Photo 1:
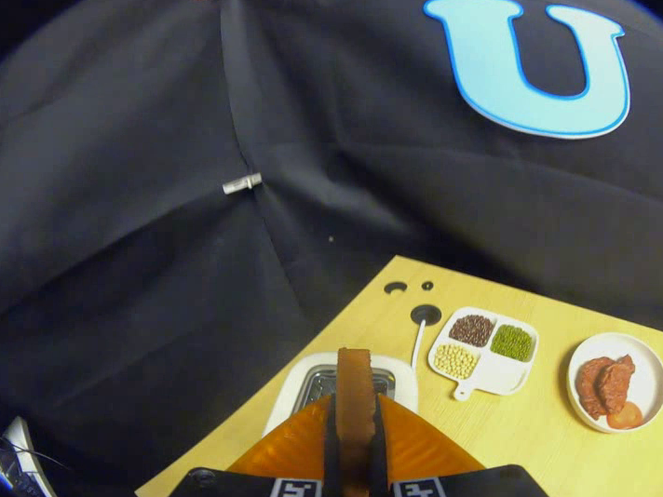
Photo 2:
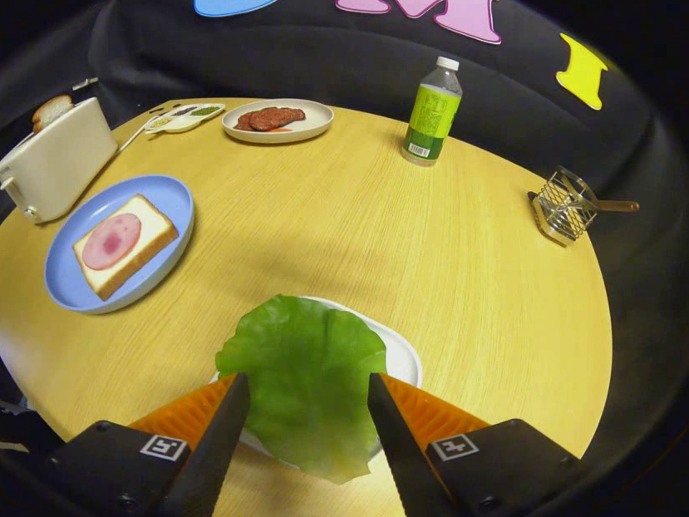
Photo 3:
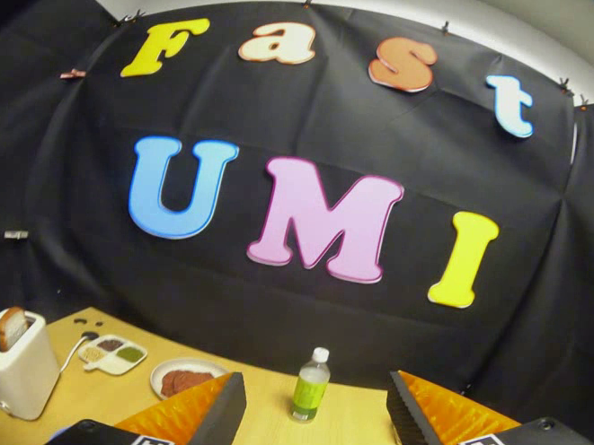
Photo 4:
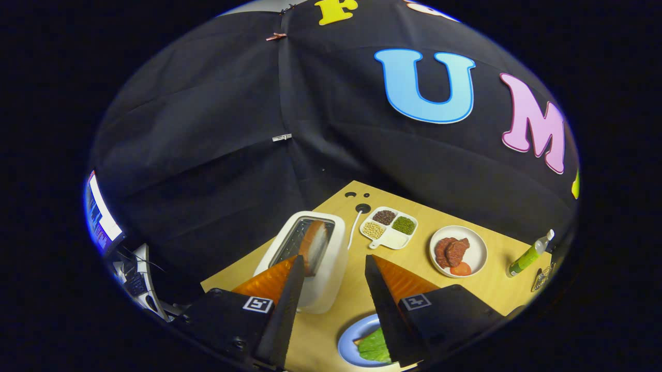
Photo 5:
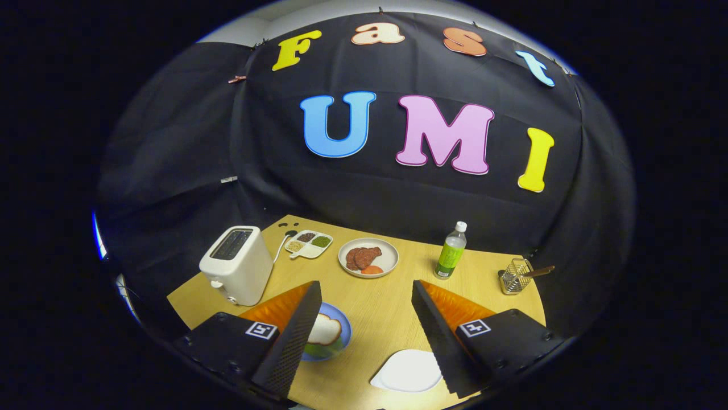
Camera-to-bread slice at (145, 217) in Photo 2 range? 23.5 centimeters from the camera.
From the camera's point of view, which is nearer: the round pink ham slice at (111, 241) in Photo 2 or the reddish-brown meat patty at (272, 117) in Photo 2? The round pink ham slice is nearer the lens.
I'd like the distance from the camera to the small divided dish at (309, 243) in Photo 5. I'd say 66.9 centimeters.
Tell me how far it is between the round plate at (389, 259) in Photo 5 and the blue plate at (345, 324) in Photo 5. I'd say 31.1 centimeters.
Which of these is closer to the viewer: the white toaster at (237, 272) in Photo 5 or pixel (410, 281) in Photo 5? The closer one is the white toaster at (237, 272) in Photo 5.
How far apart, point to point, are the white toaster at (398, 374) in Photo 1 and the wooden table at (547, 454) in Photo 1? Somewhere around 27.5 centimeters.
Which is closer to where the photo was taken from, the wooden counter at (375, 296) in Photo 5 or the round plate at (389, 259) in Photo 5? Should be the wooden counter.
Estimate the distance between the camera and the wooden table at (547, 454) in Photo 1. 22.3 centimeters, roughly.
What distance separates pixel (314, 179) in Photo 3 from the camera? It's about 73.4 centimeters away.
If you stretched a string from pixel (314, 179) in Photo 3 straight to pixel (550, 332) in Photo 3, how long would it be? 88.6 centimeters or so.
